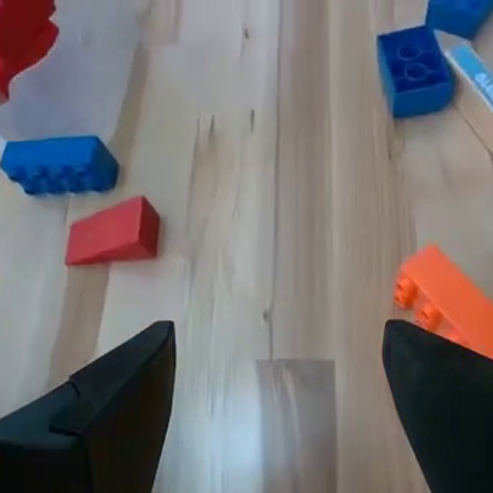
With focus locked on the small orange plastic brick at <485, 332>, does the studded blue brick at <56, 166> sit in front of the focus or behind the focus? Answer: behind the focus
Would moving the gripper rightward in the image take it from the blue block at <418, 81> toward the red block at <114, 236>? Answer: no
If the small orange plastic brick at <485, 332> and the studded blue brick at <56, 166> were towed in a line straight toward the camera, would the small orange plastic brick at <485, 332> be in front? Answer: yes
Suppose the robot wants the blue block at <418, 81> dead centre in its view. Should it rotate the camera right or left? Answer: right
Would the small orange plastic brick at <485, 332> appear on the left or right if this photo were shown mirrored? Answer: left
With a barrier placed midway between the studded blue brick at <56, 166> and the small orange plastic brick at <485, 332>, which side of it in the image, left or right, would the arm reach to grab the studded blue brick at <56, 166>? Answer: left
